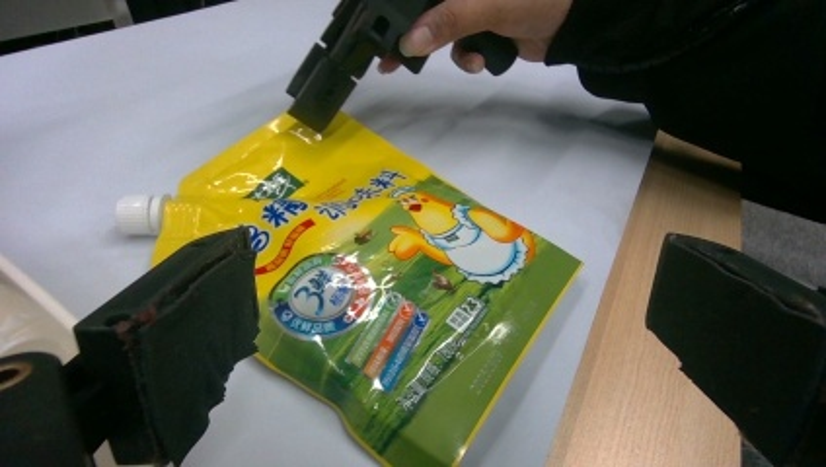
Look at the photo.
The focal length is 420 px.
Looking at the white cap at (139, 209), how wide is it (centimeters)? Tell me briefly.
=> To grasp the white cap at (139, 209), the gripper must open about 2.3cm.
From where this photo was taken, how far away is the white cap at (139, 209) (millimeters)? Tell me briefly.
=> Along the camera's viewing axis, the white cap at (139, 209) is 204mm out.
